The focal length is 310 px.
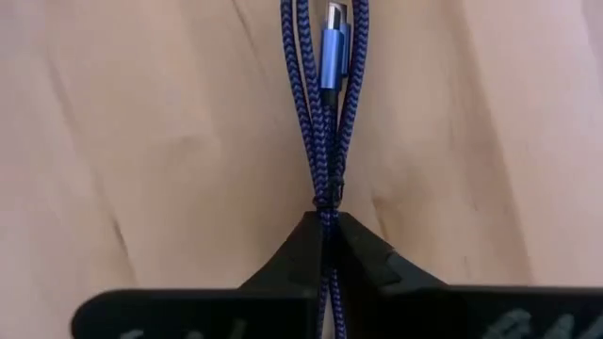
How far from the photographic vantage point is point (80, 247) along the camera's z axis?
0.363 ft

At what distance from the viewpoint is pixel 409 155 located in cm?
11.0

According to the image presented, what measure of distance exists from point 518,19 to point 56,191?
0.179m

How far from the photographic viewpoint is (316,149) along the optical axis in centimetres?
9.3

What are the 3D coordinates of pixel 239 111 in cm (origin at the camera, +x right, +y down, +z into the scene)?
(-2.2, -2.2, 10.9)

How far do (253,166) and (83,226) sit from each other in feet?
0.218

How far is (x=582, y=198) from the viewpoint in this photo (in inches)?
4.36

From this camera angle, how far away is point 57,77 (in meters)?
0.109

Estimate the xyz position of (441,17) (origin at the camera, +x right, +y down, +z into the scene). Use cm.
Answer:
(5.1, -5.5, 10.8)

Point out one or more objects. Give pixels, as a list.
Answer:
- purple cable (324, 112)

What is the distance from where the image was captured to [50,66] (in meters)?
0.108

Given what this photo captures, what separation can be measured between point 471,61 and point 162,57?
0.111 m

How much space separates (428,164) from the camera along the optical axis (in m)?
0.110

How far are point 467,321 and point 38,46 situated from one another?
5.85 inches

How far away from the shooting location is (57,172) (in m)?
0.110
